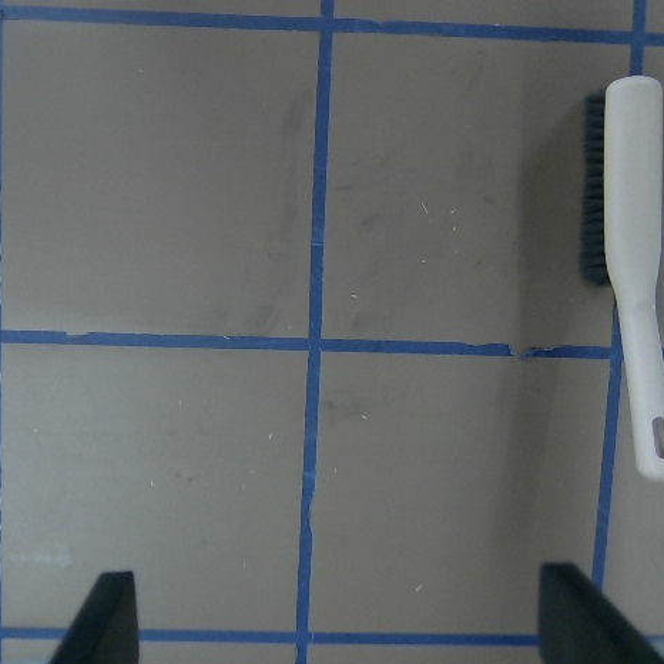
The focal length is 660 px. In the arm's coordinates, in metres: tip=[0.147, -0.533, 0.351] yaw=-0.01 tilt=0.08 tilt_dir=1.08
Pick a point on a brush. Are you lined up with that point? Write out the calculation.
Brush: at (624, 117)
Spot straight below the gripper: (286, 404)
Error right in the image ≈ 0.230 m
Error up in the image ≈ 0.197 m
Image right, in the arm's axes = (cos(yaw), sin(yaw)) = (cos(-0.01), sin(-0.01)) = (1.000, -0.010)
Image up, in the arm's axes = (-sin(yaw), cos(yaw)) = (0.010, 1.000)
Move = error right · image right + error up · image up = 0.230 · (1.000, -0.010) + 0.197 · (0.010, 1.000) = (0.232, 0.195) m
Goal = tip + move = (0.147, -0.533) + (0.232, 0.195) = (0.379, -0.338) m
Length of the move = √(0.232² + 0.195²) = 0.303 m
Lined up (within 0.02 m)? 0.303 ≥ 0.02, so no
